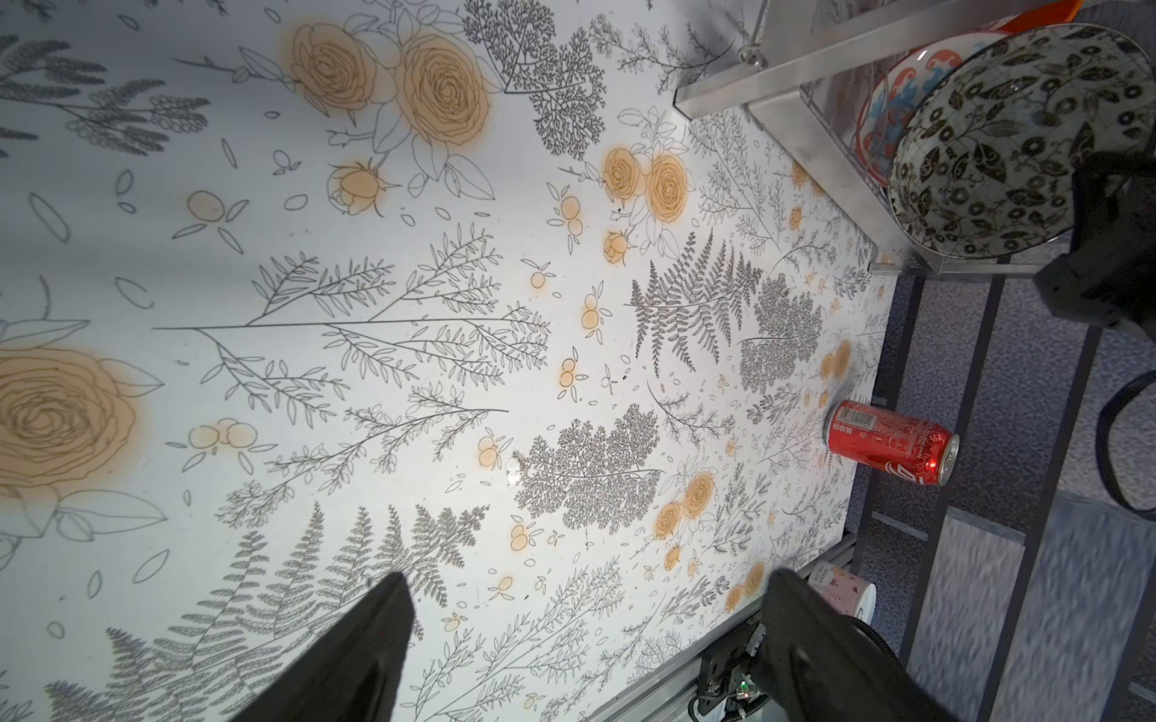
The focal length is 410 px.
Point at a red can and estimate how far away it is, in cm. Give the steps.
Location: (909, 447)
Edge pixels: (880, 469), (899, 414)
Size in pixels = sqrt((899 - 880)^2 + (469 - 414)^2) = 58 px
Actual size ≈ 6.1 cm
Distance from the camera = focal length * actual size / size in pixels = 410 * 6.1 / 58 = 43.1 cm
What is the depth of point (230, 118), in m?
0.137
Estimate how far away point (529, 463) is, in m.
0.240
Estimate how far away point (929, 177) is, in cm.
27.3
